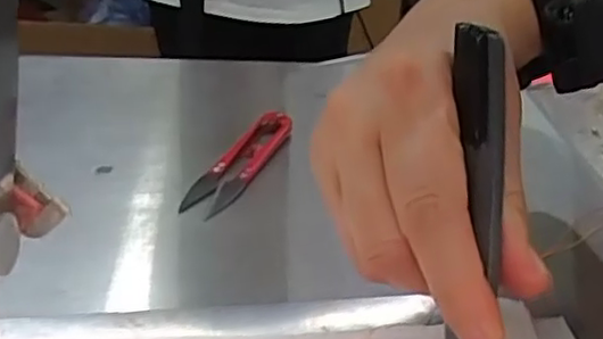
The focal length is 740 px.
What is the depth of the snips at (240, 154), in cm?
43.1
